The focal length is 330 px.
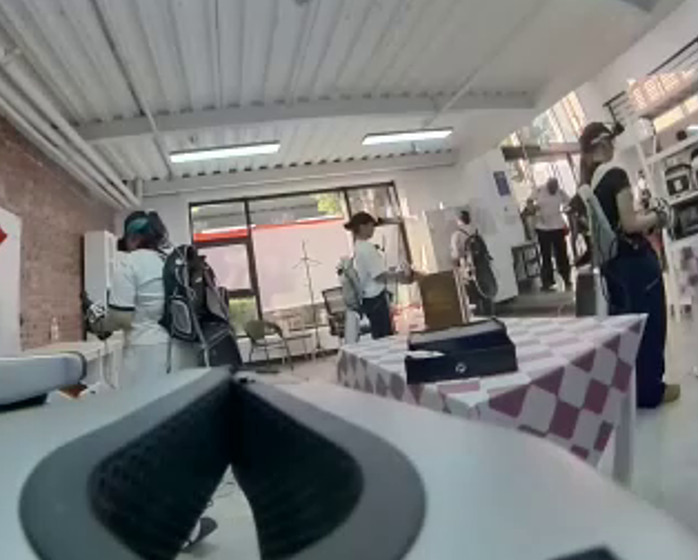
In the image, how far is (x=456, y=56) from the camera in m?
3.117

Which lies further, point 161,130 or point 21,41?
point 161,130

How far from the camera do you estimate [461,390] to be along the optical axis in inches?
29.30

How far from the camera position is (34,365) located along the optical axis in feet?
0.567

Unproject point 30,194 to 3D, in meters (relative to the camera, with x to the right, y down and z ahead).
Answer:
(-2.698, -0.615, 1.942)

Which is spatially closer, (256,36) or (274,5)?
(274,5)

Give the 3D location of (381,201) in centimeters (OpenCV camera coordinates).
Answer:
(54.0, -122.1, 538.0)

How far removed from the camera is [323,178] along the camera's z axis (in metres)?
5.012

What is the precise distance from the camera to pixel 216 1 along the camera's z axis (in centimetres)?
160.3

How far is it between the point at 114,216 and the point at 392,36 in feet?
14.731

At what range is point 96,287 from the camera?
3049 millimetres

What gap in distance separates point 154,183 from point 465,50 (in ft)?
14.297

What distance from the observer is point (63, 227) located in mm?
2592

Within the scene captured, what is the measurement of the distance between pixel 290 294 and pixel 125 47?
3.841 meters

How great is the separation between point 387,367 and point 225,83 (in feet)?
9.256

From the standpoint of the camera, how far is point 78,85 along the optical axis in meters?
1.875

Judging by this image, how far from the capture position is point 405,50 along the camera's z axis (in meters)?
2.822

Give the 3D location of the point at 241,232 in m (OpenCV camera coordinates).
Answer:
(-1.525, -0.662, 4.639)

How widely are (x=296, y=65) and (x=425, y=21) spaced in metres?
1.220

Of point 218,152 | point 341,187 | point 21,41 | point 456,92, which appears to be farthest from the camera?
point 341,187

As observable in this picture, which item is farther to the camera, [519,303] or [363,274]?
[519,303]

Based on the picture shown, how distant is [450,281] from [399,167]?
4432mm

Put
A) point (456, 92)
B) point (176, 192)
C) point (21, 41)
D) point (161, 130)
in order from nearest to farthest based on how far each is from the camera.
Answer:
point (21, 41)
point (161, 130)
point (456, 92)
point (176, 192)
